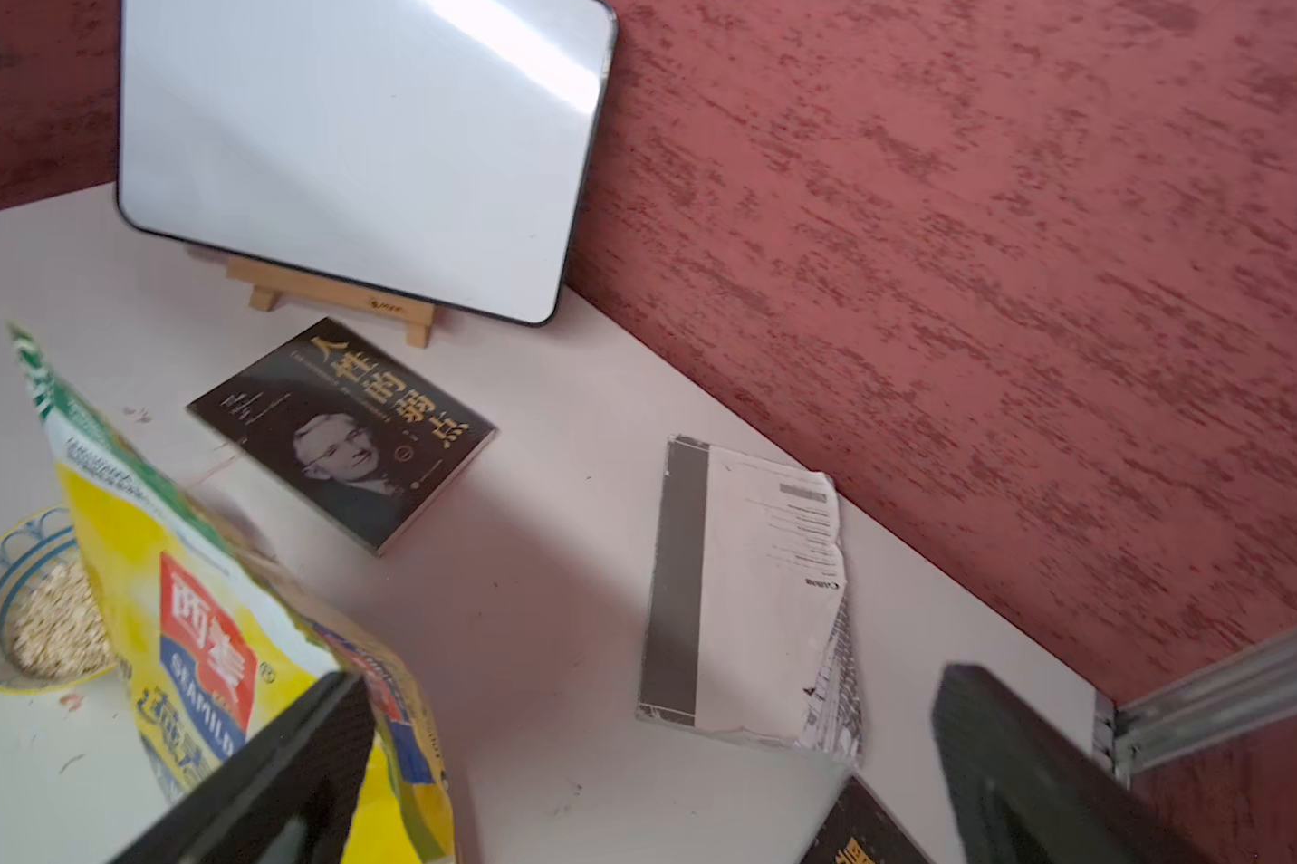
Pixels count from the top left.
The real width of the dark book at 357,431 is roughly 146 millimeters.
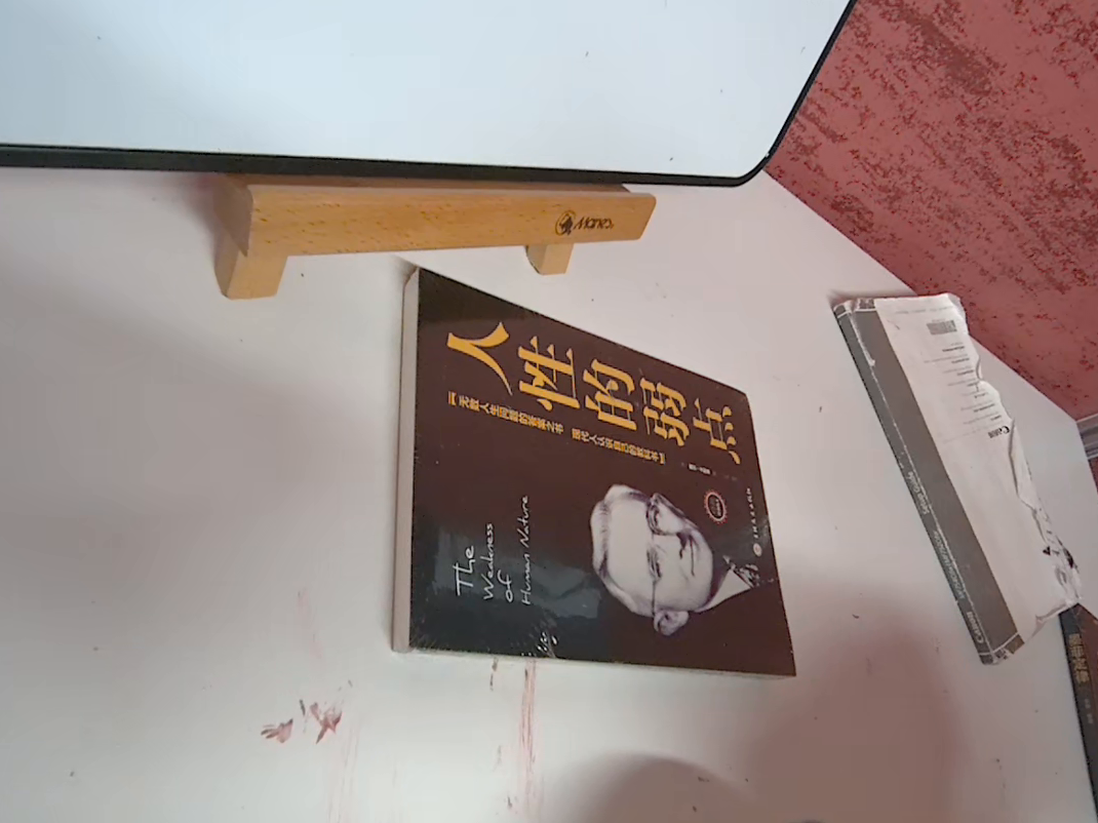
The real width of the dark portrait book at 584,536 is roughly 144 millimeters.
